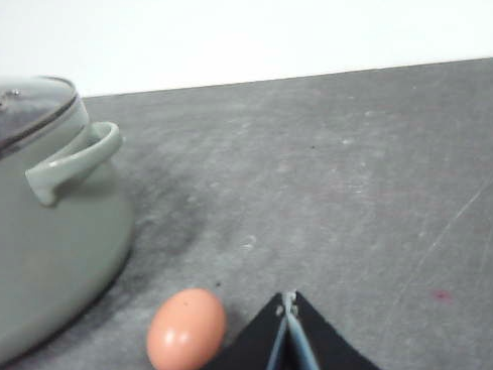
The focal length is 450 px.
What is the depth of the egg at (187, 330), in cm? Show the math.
Physical span ≈ 5.3 cm
Endpoints: (152, 365), (218, 300)
Apparent span = √((218 - 152)² + (365 - 300)²) = 93 px
Distance = focal length · physical span / apparent span = 450 · 5.3 / 93 = 25.6 cm
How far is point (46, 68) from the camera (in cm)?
85.3
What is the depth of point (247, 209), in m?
0.427
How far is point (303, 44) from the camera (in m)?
0.735
